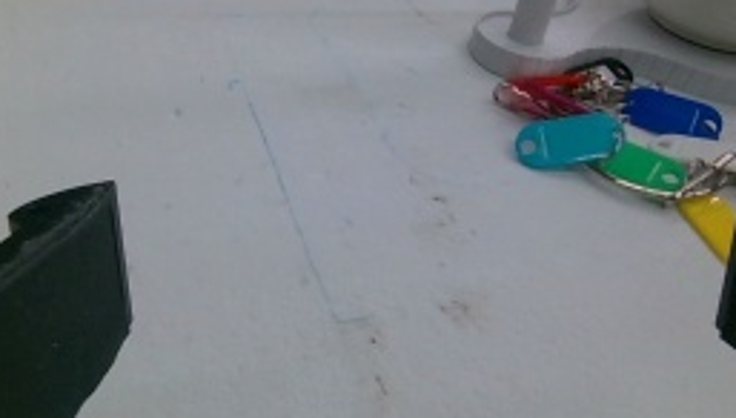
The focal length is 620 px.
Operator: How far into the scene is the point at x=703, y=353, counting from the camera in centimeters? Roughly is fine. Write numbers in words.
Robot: Twenty-two centimetres
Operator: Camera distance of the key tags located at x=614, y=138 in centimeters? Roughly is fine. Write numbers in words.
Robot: Twenty-eight centimetres
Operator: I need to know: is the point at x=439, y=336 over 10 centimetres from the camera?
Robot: Yes
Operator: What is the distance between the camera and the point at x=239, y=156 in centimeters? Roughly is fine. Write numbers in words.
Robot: Twenty-six centimetres
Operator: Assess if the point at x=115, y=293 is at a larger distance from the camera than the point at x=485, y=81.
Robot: No
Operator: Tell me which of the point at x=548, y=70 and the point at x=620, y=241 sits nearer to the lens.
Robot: The point at x=620, y=241
